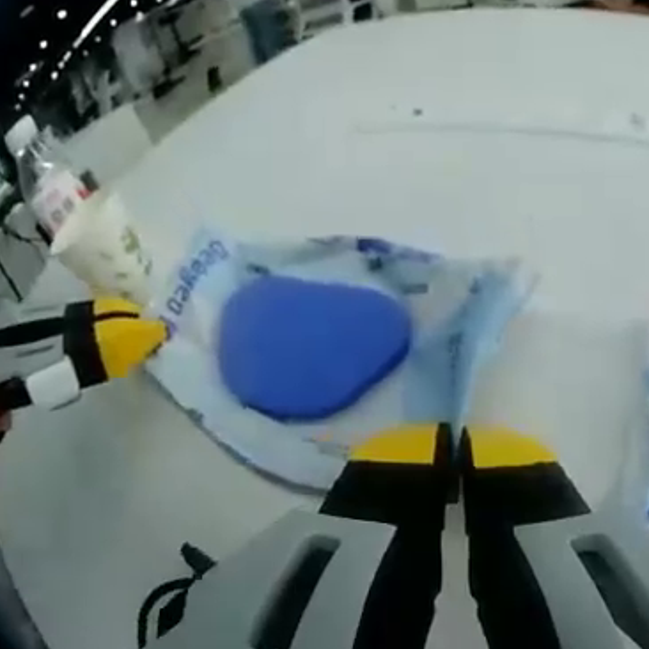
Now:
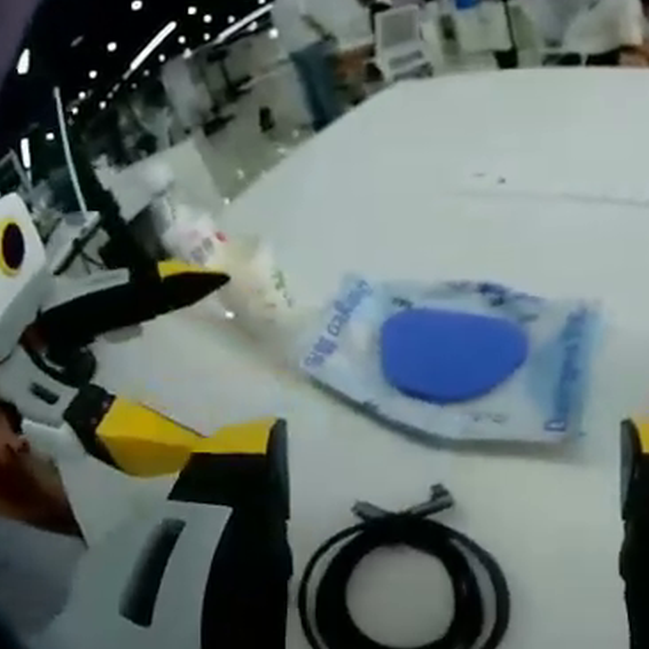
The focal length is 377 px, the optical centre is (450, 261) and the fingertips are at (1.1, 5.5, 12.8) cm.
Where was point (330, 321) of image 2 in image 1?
[173, 295]
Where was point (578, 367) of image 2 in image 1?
[465, 370]
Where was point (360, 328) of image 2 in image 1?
[205, 306]
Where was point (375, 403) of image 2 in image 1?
[199, 414]
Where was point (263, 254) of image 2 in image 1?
[111, 209]
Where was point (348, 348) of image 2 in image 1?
[192, 333]
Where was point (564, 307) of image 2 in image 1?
[464, 271]
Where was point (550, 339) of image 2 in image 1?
[443, 324]
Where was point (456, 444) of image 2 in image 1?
[302, 485]
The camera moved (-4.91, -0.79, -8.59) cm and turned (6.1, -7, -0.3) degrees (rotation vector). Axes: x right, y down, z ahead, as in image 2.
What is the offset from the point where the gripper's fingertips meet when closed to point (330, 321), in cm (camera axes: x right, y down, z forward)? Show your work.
Same point in image 1: (173, 295)
Lens distortion: too large to triangulate
Depth by eye ~ 28.4 cm
Right of the camera ~ -9.5 cm
Down from the camera ~ 4.8 cm
From the fingertips = (right, down, depth) - fingertips = (-9.5, 4.8, 28.4) - (1.1, 5.5, 12.8) = (-10.6, -0.7, 15.6) cm
Between the fingers? no
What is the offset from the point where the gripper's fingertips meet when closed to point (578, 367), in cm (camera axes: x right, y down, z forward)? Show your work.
Same point in image 1: (465, 370)
Lens distortion: too large to triangulate
Depth by eye ~ 20.2 cm
Right of the camera ~ 7.4 cm
Down from the camera ~ 6.2 cm
From the fingertips = (right, down, depth) - fingertips = (7.4, 6.2, 20.2) - (1.1, 5.5, 12.8) = (6.3, 0.7, 7.4) cm
Between the fingers? no
